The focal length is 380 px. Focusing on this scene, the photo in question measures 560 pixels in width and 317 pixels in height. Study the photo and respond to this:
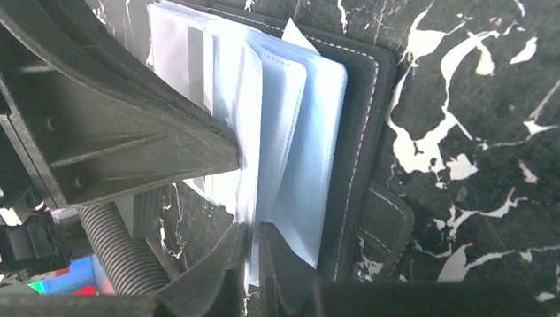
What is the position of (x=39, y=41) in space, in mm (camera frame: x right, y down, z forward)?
(-84, -41, 130)

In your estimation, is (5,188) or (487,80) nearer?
(487,80)

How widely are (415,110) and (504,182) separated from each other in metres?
0.03

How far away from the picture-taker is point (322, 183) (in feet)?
0.45

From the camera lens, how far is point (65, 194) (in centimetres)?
15.8

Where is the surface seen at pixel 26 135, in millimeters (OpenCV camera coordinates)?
(-97, -9, 141)

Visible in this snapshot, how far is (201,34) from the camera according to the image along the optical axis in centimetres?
17.3

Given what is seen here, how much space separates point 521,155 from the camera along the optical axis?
0.09m

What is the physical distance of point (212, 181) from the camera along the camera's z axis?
0.20 meters

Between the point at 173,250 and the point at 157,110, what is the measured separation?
7.95 inches

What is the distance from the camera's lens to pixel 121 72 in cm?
15.6

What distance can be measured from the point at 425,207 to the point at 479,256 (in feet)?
0.06

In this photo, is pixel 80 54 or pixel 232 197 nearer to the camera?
pixel 80 54

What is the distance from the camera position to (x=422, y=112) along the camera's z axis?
0.354 feet

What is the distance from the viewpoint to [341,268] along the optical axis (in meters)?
0.14

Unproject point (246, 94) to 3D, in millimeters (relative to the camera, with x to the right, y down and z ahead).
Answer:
(-14, -25, 153)

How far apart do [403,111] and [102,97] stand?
0.11 meters

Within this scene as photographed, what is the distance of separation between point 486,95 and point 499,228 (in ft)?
0.11

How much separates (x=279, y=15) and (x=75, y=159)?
0.10 meters

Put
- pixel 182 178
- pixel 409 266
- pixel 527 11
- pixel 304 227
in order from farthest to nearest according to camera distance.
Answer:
pixel 182 178 > pixel 304 227 > pixel 409 266 > pixel 527 11

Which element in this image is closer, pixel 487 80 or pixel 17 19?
pixel 487 80

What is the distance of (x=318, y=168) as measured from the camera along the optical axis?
0.14m

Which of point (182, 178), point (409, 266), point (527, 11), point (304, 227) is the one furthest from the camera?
point (182, 178)
